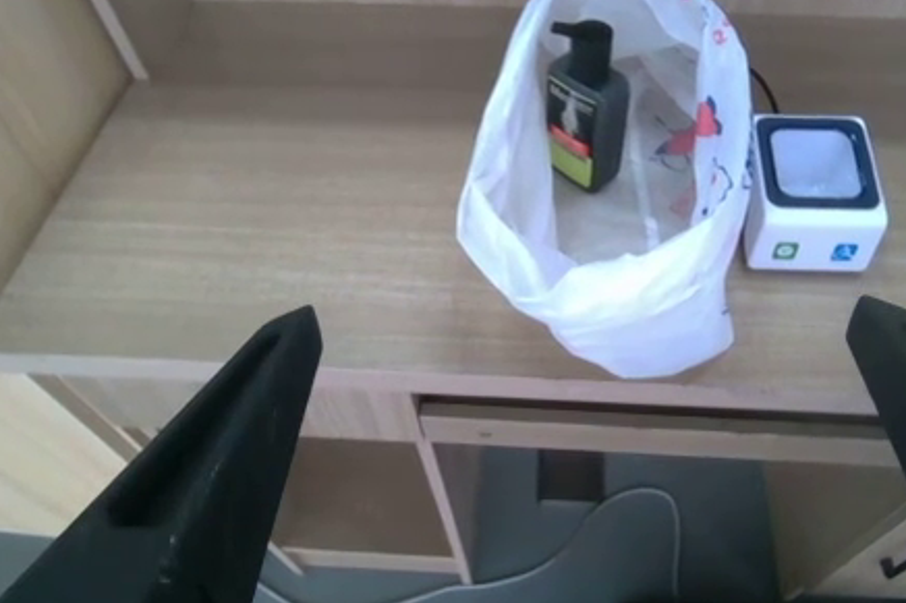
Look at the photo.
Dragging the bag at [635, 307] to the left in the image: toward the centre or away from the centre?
toward the centre
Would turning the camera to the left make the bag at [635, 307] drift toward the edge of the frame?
yes
